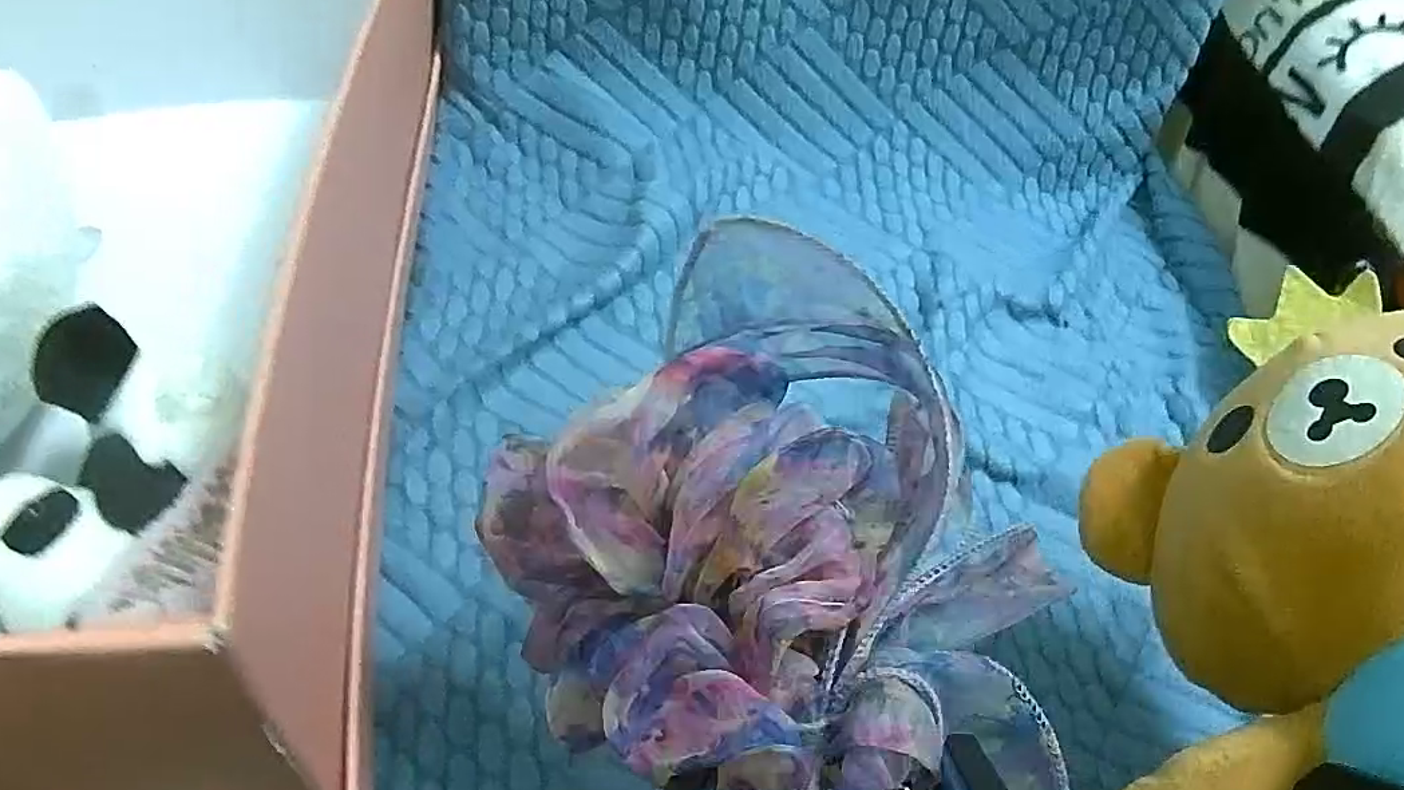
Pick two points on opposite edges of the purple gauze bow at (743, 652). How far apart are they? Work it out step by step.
Real span ≈ 8.8 cm
Endpoints: (547, 705), (1050, 572)
Apparent span = √((1050 − 547)² + (705 − 572)²) = 520 px
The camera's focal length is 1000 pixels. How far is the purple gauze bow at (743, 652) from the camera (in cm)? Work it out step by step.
Distance = focal length × real span ÷ apparent span = 1000 × 8.8 ÷ 520 = 16.9 cm
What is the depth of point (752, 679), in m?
0.149
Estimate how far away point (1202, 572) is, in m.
0.234
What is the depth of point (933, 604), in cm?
16.2
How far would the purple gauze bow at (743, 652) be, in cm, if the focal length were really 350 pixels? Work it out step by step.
Distance = focal length × real span ÷ apparent span = 350 × 8.8 ÷ 520 = 5.9 cm
